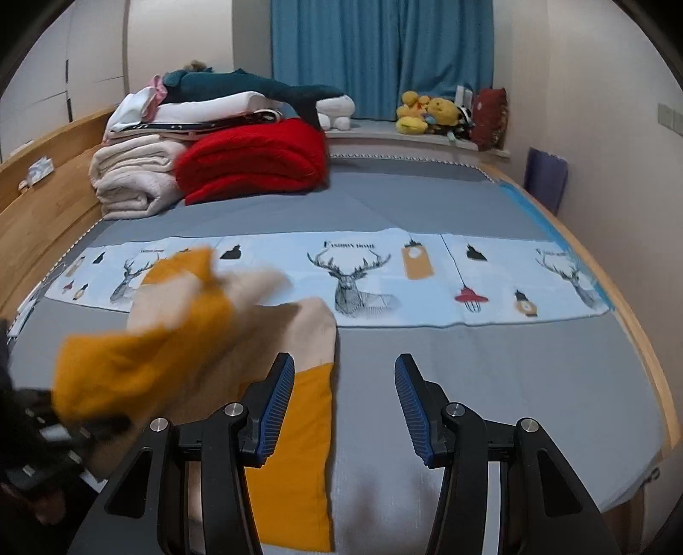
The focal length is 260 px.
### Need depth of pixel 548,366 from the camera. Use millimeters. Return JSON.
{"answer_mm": 347}

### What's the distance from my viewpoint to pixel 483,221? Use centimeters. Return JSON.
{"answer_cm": 73.1}

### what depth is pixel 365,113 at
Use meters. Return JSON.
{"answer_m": 1.609}

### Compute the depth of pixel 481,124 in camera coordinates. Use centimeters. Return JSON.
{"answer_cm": 104.2}

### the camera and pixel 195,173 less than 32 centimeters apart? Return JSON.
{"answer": false}

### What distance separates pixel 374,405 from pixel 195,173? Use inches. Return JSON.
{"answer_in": 37.1}

